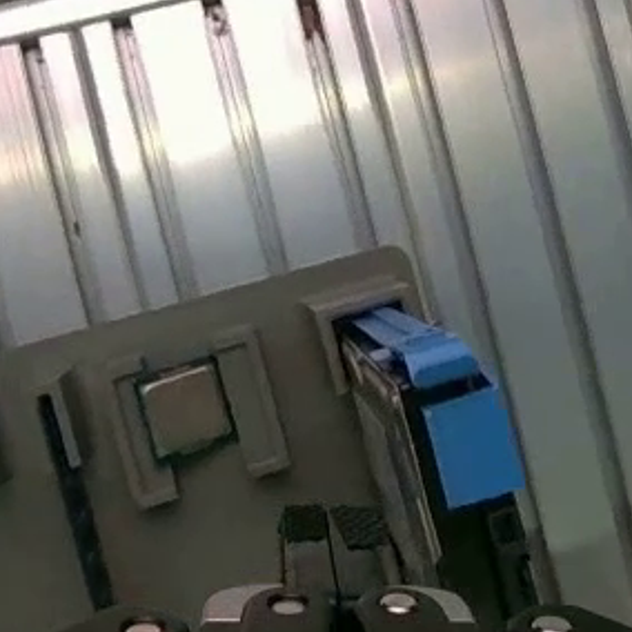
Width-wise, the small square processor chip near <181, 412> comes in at 3.2 cm.
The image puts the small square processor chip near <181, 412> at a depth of 35.7 cm.
